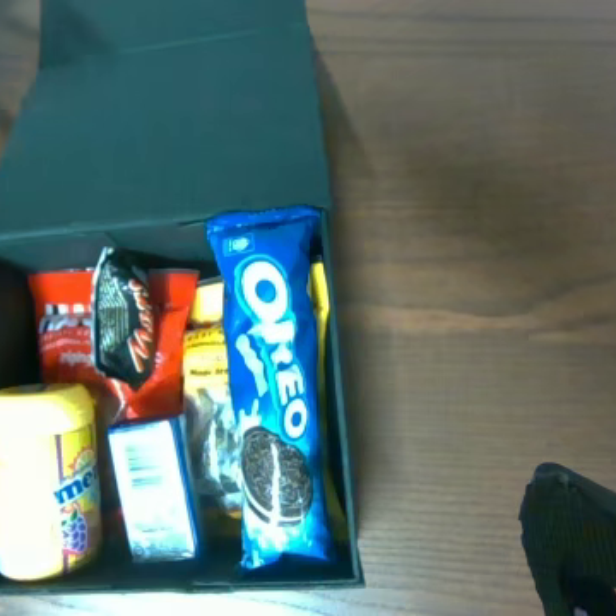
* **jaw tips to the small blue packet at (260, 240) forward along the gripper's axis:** 7.5 inches
